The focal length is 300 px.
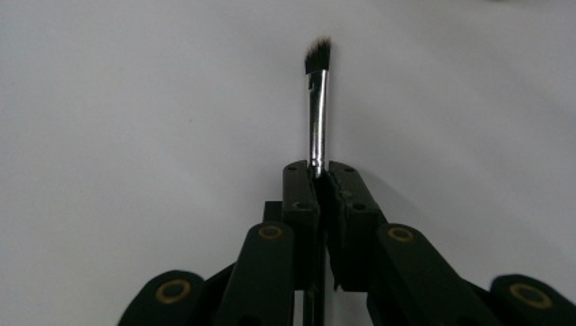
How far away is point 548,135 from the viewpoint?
11.3 centimetres

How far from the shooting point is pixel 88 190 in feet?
0.377

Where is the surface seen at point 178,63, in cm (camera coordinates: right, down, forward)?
(-4.4, -4.1, 12.0)

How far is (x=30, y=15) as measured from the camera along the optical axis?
12.4 centimetres

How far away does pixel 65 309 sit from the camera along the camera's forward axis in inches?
4.34

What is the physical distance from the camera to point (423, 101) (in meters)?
0.116

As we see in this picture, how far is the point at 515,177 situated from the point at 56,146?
0.589 ft

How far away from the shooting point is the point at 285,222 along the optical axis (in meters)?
0.072

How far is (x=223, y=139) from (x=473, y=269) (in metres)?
0.106

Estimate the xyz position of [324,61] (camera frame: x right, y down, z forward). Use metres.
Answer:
(0.014, -0.040, 0.117)

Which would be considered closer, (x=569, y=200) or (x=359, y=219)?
(x=359, y=219)

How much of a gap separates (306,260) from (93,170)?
9.5 centimetres

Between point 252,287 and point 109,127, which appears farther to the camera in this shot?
point 109,127

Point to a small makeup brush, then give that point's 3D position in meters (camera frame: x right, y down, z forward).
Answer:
(315, 114), at (0.011, -0.019, 0.115)

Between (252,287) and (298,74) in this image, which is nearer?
(252,287)

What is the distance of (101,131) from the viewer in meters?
0.117

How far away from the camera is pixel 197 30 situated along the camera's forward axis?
0.398ft

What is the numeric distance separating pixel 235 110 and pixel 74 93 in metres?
0.067
